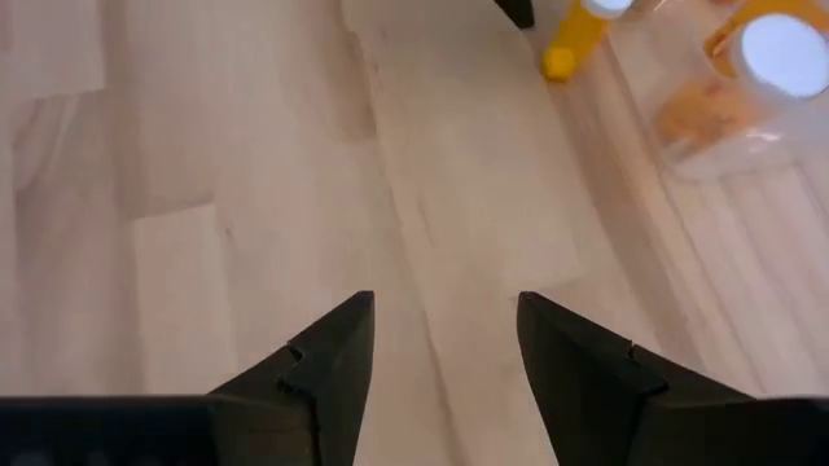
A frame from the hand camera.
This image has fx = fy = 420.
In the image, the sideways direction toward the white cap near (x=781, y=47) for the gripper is right.
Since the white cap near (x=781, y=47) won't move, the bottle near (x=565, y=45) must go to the right in the image to meet it.
